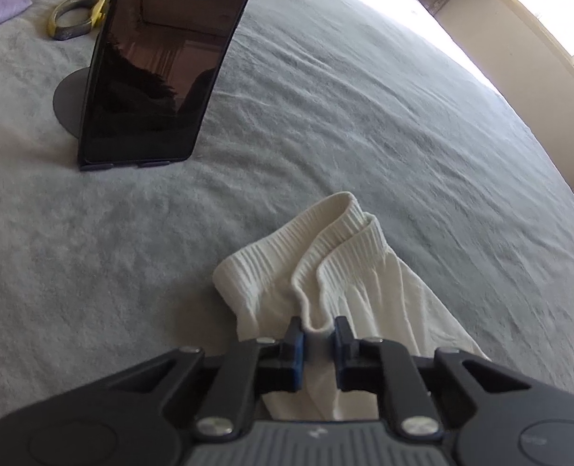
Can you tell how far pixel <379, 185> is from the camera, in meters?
About 0.288 m

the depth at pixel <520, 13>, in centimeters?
About 160.9 cm

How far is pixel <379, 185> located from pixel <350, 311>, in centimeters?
About 14.2 cm

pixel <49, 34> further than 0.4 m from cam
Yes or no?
No

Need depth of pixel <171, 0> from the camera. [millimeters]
About 138 mm

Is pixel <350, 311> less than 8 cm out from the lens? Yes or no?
No

